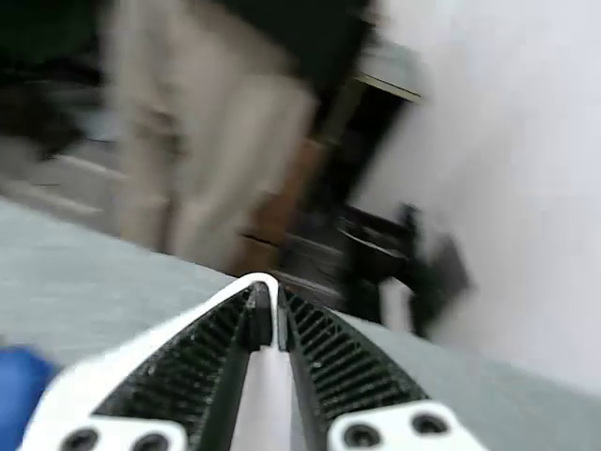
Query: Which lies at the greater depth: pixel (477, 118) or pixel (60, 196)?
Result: pixel (60, 196)
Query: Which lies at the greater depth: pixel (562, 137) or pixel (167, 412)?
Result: pixel (562, 137)
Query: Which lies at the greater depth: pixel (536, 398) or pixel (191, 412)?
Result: pixel (536, 398)
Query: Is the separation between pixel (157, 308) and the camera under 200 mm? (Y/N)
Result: N
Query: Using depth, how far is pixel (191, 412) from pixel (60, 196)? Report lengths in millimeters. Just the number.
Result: 1569
